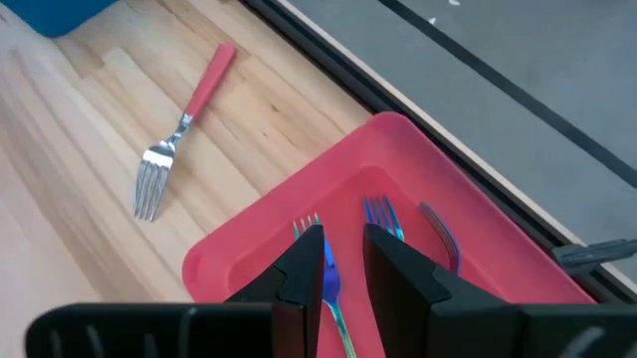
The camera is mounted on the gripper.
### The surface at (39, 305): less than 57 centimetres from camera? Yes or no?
Yes

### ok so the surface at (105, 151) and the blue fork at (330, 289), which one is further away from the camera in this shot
The surface at (105, 151)

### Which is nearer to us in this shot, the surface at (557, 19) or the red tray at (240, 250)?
The red tray at (240, 250)

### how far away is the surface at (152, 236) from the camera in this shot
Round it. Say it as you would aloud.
Twenty-six centimetres

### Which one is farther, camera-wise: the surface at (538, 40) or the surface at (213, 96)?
The surface at (538, 40)

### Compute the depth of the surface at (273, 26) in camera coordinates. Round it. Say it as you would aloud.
Thirty-five centimetres

